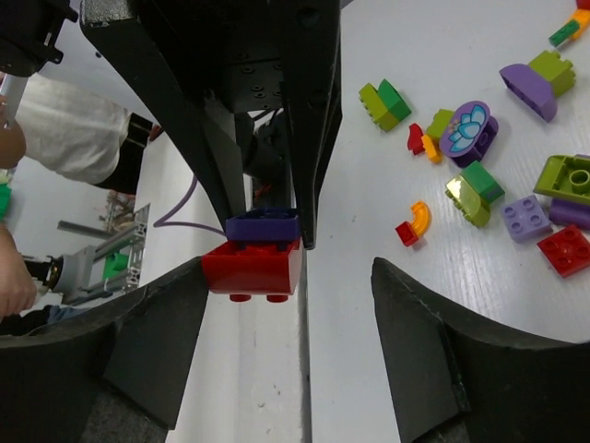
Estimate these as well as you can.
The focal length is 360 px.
Question: If a laser dot intended for the green lego at column 556, row 69 fell on the small green brick at column 398, row 108, would the dot be off to the right or left of where it should be?
Answer: Left.

Question: Looking at this photo, which side of the small green brick at column 398, row 108 holds the lilac brick at column 525, row 219, left or right?
Answer: Right.

Question: Once the picture is rotated 180 degrees, which would have the larger top-origin y pixel value, the lilac brick at column 525, row 219 or the small green brick at column 398, row 108?
Answer: The small green brick.

Question: Which side of the lilac brick at column 525, row 219 do I put my fingers on to slide it closer to the gripper, left or right, in the camera view?
Answer: Right.

